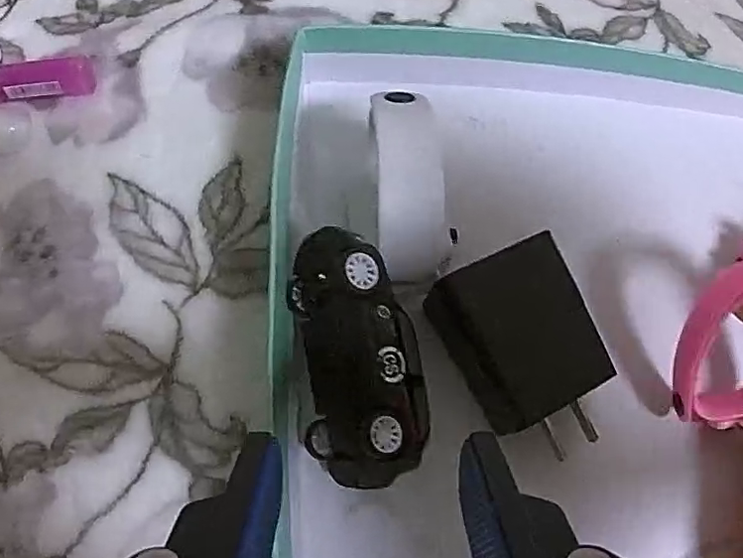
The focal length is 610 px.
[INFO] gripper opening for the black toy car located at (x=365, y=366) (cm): 3
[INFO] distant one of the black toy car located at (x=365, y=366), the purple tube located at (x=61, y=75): purple tube
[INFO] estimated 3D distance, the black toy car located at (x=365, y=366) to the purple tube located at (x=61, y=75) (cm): 17
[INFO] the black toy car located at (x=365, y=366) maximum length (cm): 7
